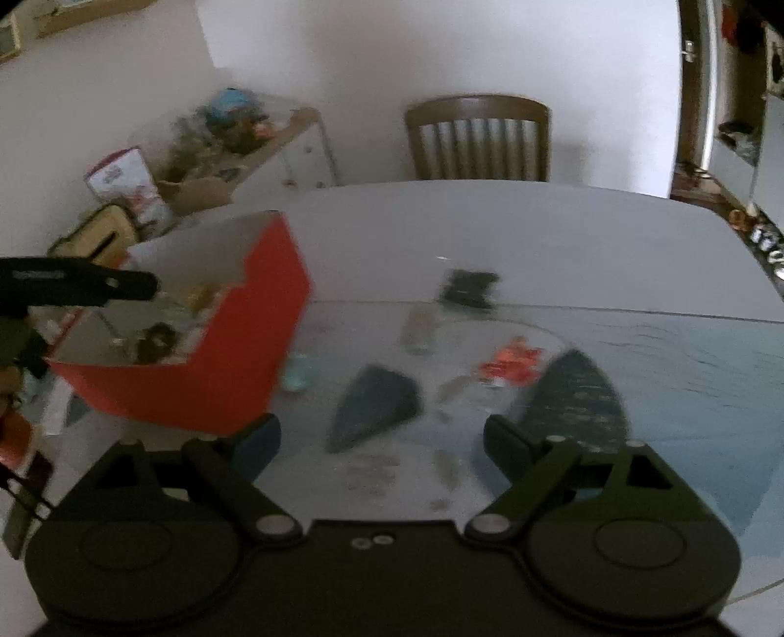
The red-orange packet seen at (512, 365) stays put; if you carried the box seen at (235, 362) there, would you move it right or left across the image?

Right.

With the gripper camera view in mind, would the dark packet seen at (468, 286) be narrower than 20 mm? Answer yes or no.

No.

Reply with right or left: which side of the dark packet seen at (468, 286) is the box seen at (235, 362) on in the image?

Left.

